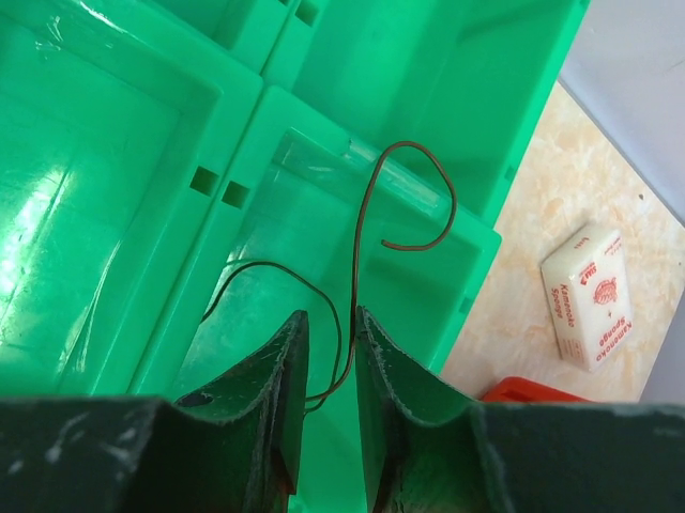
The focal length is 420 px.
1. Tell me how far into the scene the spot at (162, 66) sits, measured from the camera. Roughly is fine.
119 mm.
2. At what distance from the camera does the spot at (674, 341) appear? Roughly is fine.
476 mm.
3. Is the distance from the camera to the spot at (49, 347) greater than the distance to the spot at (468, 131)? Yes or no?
No.
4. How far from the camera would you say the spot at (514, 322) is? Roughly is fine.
337 mm.
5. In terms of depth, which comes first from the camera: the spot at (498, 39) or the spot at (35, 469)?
The spot at (35, 469).
